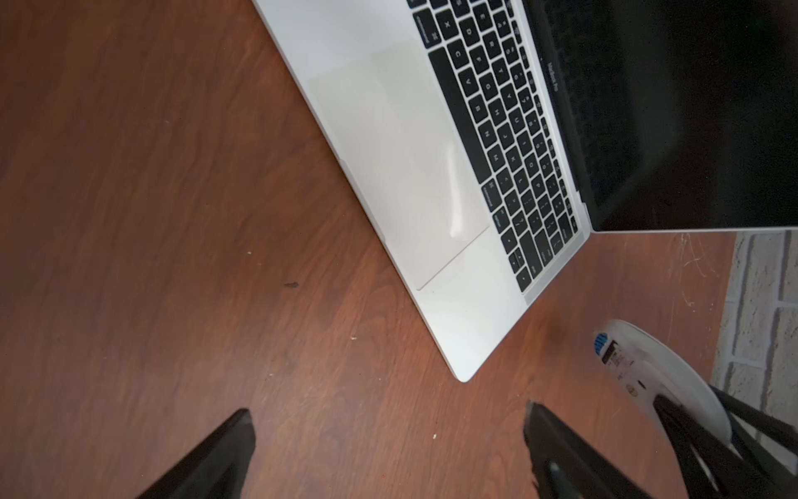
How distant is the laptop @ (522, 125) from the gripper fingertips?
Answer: 0.240 meters
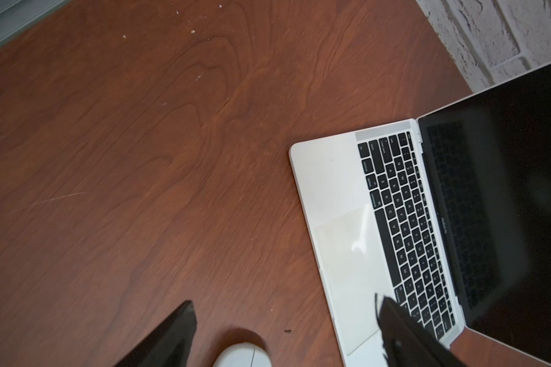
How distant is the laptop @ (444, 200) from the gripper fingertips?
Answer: 0.313 meters
